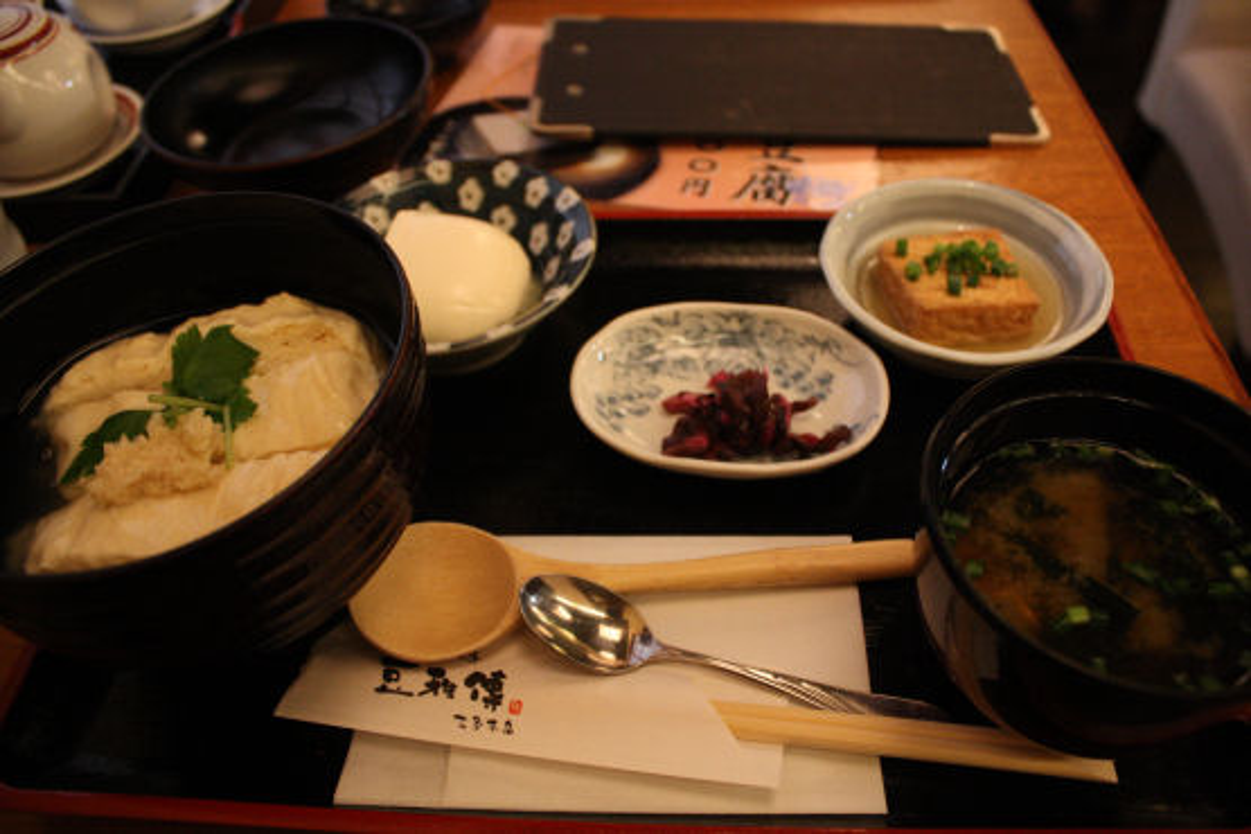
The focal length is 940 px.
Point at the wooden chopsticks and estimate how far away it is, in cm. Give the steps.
Location: (907, 738)
Edges: (717, 711), (1114, 769)
Size in pixels = √((1114 − 717)² + (769 − 711)²) = 401 px
Physical size ≈ 10.4 cm
Distance from the camera = focal length × physical size ÷ size in pixels = 940 × 10.4 ÷ 401 = 24.4 cm
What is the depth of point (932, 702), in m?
0.258
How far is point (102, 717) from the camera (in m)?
0.265
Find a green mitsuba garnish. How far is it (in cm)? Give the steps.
Location: (183, 393)
Edges: (61, 476), (255, 350)
Size in pixels = √((255 − 61)² + (476 − 350)²) = 231 px
Physical size ≈ 6.4 cm
Distance from the camera = focal length × physical size ÷ size in pixels = 940 × 6.4 ÷ 231 = 26.0 cm
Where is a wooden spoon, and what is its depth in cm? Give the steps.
Location: (492, 575)
Edges: (348, 607), (911, 553)
Size in pixels = √((911 − 348)² + (607 − 553)²) = 566 px
Physical size ≈ 16.8 cm
Distance from the camera = focal length × physical size ÷ size in pixels = 940 × 16.8 ÷ 566 = 27.9 cm
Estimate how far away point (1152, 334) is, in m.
0.368
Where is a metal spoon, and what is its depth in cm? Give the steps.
Location: (634, 648)
Edges: (521, 602), (941, 720)
Size in pixels = √((941 − 521)² + (720 − 602)²) = 436 px
Physical size ≈ 12.4 cm
Distance from the camera = focal length × physical size ÷ size in pixels = 940 × 12.4 ÷ 436 = 26.7 cm
